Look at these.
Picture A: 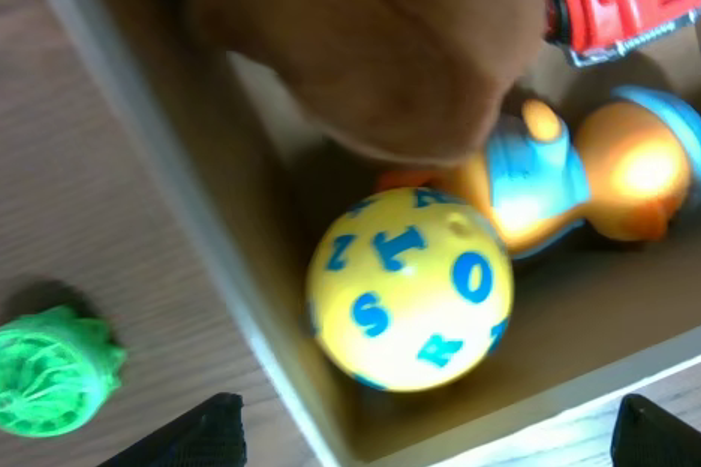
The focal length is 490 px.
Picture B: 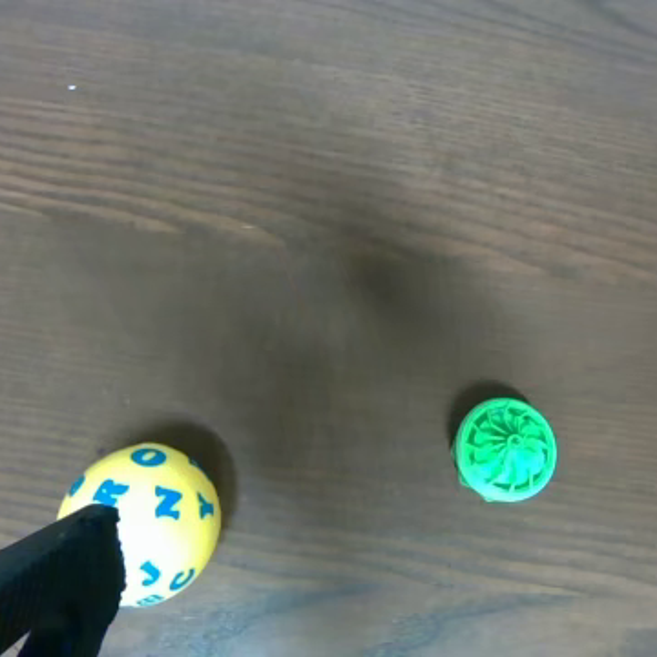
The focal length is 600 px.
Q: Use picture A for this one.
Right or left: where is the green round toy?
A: Left.
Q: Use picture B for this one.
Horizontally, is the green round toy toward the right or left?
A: Right.
